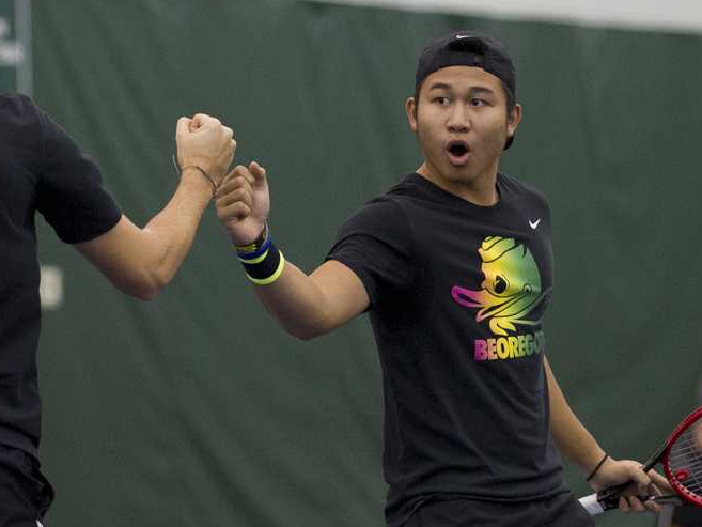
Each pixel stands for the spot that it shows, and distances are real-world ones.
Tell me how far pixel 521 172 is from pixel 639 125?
96cm

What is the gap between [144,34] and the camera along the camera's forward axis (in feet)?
48.4

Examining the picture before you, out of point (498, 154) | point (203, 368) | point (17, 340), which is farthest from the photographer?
point (203, 368)

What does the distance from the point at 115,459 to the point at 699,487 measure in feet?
23.5

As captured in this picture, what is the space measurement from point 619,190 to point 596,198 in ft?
0.64

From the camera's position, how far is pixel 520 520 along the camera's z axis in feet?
20.2

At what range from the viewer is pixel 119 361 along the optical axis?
47.3ft

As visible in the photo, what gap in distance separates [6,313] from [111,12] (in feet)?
31.0

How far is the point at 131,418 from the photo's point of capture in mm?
14434

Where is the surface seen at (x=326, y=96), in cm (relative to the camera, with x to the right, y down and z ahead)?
(-12, -79, 1556)

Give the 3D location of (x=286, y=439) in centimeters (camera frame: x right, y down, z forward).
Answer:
(-29, 80, 1496)

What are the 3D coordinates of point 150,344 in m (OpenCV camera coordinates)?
(-0.89, 0.36, 14.50)

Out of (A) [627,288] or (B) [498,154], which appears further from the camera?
(A) [627,288]

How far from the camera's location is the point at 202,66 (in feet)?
49.3

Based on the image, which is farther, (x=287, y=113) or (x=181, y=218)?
(x=287, y=113)

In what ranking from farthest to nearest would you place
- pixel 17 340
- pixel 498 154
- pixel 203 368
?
pixel 203 368 → pixel 498 154 → pixel 17 340

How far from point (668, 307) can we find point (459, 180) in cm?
1046

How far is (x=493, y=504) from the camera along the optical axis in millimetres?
6158

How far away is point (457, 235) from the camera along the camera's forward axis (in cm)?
636

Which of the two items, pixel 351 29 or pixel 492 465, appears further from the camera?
pixel 351 29

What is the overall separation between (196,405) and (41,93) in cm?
159

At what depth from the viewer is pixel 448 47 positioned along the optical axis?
6.67 m

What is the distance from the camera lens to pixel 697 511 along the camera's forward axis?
14573 millimetres
